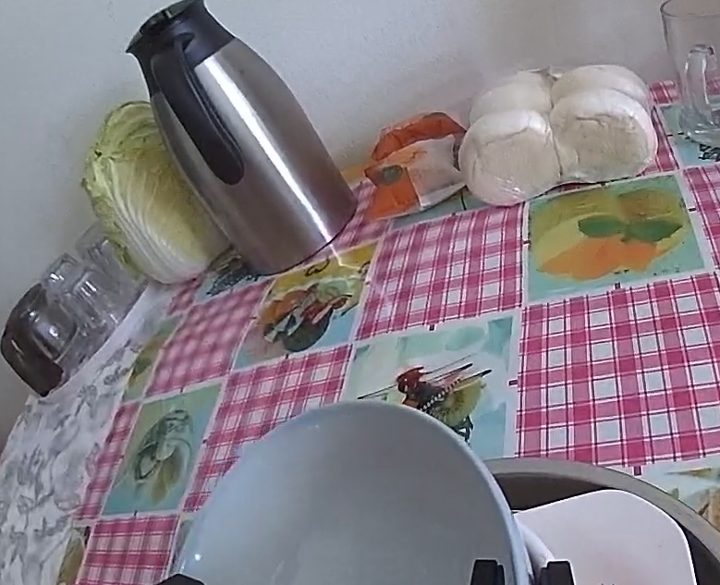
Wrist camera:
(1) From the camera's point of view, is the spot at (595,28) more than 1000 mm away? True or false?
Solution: false
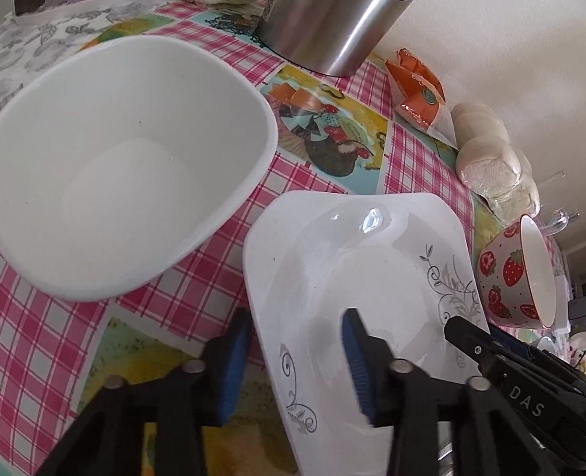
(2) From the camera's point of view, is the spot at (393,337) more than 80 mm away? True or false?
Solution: true
